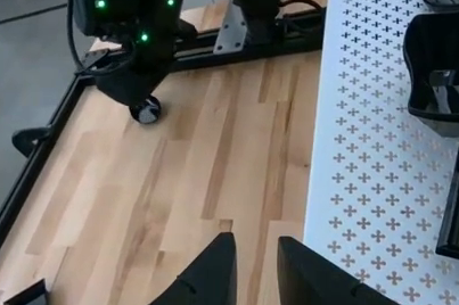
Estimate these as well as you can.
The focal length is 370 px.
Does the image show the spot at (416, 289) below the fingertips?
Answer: yes
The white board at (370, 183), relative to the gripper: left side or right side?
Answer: right
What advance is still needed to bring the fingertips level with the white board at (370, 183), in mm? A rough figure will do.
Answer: 120
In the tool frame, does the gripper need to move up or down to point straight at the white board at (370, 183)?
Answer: down
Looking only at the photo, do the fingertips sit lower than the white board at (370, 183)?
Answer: yes
